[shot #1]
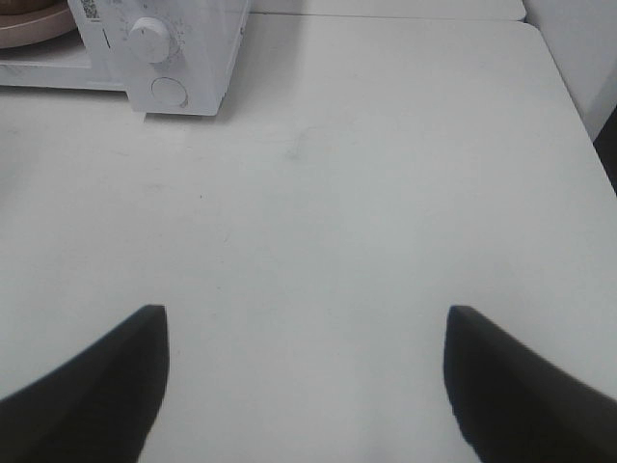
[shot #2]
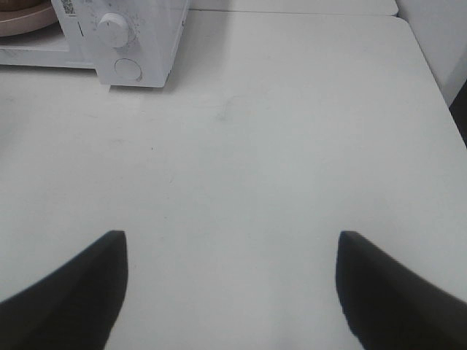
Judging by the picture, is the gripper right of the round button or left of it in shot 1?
right
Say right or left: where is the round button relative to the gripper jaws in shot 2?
left
